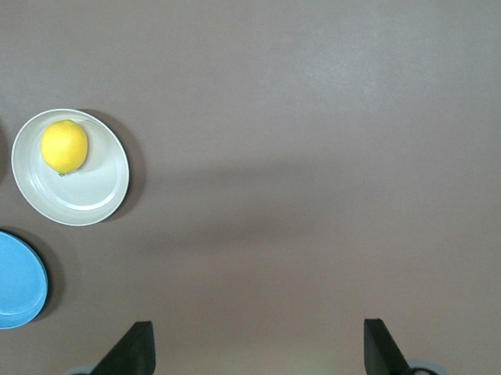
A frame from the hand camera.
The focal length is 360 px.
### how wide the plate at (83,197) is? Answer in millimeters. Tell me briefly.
Probably around 197 millimetres.

